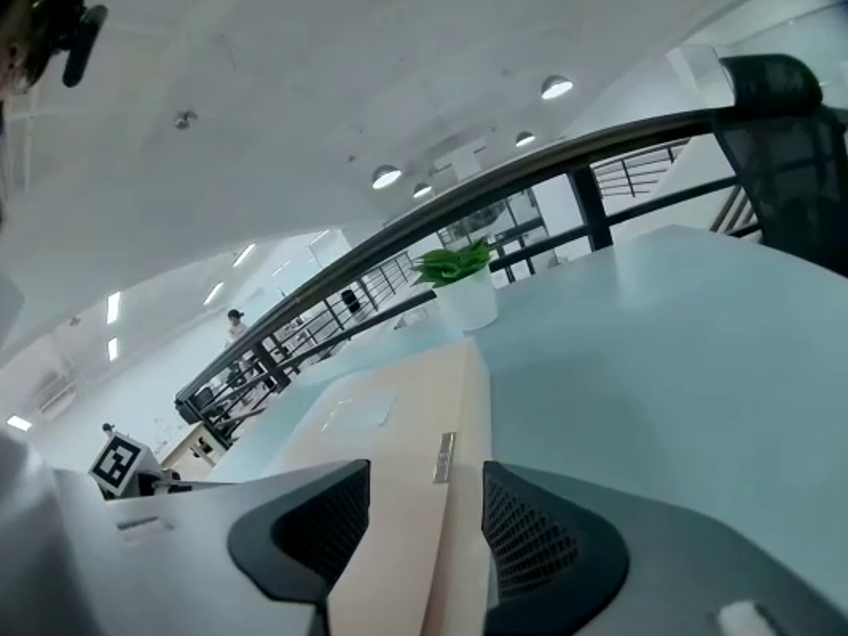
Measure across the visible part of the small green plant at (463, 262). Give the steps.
Real size ≈ 11.8 cm
Edges: (417, 272), (489, 257)
Size in pixels = √((489 - 417)² + (272 - 257)²) = 74 px
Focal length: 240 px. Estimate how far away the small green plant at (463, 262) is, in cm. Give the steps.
Depth = focal length · real size / size in pixels = 240 · 11.8 / 74 = 38.3 cm
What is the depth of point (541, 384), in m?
0.23
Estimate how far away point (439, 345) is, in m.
0.44
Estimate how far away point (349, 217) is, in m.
4.47
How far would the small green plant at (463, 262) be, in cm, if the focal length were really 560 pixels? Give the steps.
Depth = focal length · real size / size in pixels = 560 · 11.8 / 74 = 89.3 cm
